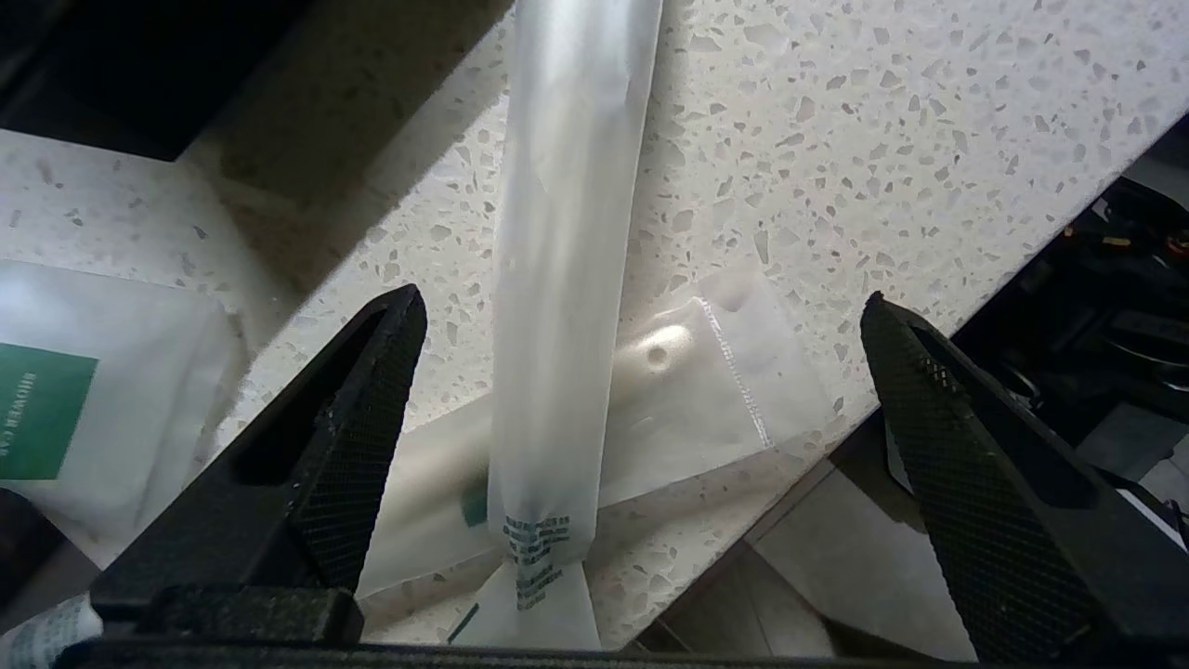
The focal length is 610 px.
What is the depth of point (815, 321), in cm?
14.9
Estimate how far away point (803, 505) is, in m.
0.973
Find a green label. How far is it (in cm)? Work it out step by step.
Pixel: (56, 410)
Edges: (49, 350), (49, 479)
Size in the image = 479 - 350 = 129 px
True size ≈ 2.9 cm
Depth = focal length × true size / size in the image = 610 × 2.9 / 129 = 13.7 cm
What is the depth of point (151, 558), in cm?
6.3
